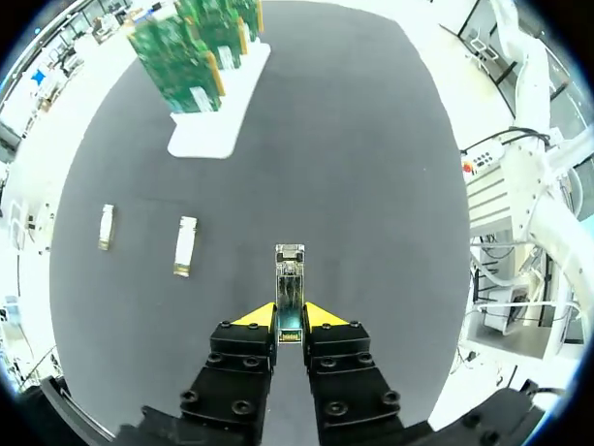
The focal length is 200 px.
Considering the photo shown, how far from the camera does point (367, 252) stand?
0.188 metres

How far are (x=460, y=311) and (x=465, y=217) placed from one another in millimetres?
122

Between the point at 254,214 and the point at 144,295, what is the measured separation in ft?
0.505

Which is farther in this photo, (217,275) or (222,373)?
(217,275)

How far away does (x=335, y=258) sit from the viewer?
0.608 ft

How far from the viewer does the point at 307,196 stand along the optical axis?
0.645 feet

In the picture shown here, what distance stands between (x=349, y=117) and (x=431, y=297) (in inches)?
9.07

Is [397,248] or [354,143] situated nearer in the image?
[397,248]

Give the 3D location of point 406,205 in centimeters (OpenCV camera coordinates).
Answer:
(12.0, -2.0, 20.0)

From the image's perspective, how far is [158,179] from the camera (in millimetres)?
194

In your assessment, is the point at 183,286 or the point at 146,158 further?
the point at 146,158

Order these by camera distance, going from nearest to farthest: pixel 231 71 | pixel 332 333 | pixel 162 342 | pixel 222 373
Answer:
1. pixel 222 373
2. pixel 332 333
3. pixel 162 342
4. pixel 231 71

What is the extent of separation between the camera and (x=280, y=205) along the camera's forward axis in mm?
194

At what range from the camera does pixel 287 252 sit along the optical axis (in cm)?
10.4

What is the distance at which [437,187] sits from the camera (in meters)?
0.208

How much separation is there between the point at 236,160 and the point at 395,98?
24.4cm

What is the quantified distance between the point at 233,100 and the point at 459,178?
321 mm

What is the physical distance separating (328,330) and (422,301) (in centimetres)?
16.1

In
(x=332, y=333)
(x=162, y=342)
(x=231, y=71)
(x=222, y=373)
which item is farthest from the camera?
(x=231, y=71)

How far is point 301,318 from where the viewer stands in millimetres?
101

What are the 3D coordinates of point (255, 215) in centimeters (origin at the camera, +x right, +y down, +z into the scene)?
(-3.9, -0.7, 19.1)

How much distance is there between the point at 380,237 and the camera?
191mm

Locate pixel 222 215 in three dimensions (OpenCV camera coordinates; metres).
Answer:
(-0.073, -0.007, 0.190)
